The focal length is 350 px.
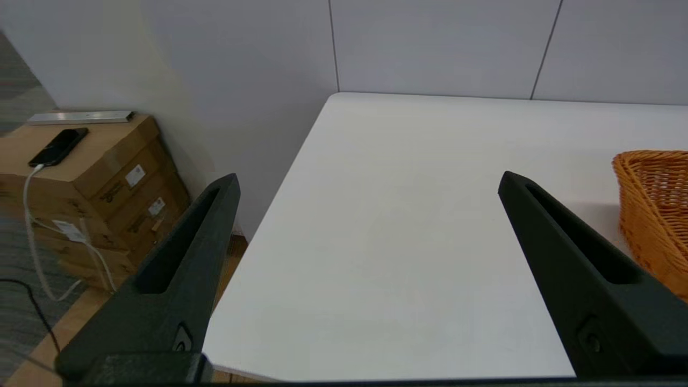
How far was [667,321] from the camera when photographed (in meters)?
0.067

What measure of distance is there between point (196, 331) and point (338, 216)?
42.5 centimetres

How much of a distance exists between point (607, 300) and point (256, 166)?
104.5 centimetres

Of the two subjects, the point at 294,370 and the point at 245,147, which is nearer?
the point at 294,370

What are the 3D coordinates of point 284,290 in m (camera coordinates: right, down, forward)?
(-0.079, 0.113, 0.423)

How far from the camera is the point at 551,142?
1.972 ft

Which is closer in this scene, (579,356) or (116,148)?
(579,356)

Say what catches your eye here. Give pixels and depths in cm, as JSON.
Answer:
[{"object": "black phone", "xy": [58, 146], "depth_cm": 94.8}, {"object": "basket", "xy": [653, 210], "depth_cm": 35.7}, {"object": "boxes", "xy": [81, 177], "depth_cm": 86.8}]

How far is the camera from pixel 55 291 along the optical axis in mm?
1344

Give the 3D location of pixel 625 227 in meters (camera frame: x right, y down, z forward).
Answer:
(0.343, 0.037, 0.426)

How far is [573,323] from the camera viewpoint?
8.5 centimetres

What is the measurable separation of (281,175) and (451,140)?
57.8 centimetres

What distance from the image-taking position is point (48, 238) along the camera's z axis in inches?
43.28

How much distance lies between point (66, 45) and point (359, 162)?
0.903 meters

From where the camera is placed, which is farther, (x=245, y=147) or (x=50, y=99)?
(x=50, y=99)

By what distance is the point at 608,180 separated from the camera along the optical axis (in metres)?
0.525

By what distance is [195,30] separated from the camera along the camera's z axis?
781mm

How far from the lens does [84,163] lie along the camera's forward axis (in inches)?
35.30
